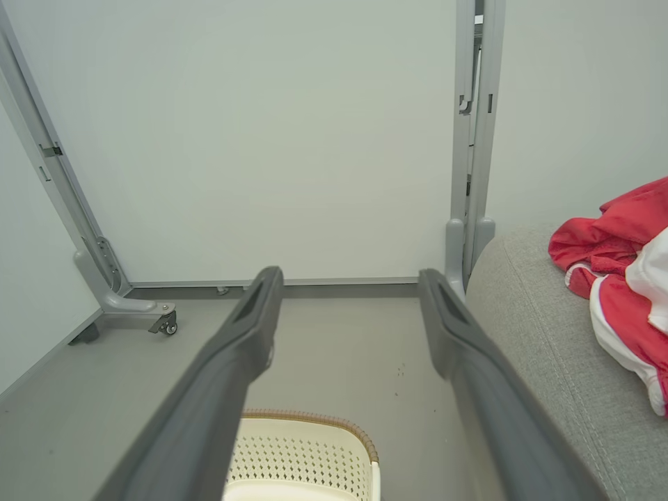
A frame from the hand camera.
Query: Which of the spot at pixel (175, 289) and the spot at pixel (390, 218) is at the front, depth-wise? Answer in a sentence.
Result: The spot at pixel (390, 218) is the nearer one.
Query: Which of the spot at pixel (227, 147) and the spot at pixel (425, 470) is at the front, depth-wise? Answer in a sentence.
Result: The spot at pixel (425, 470) is the nearer one.
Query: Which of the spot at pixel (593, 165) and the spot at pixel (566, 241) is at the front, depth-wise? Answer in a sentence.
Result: The spot at pixel (566, 241) is the nearer one.
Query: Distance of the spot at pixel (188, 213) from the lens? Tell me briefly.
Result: Looks like 889 mm.
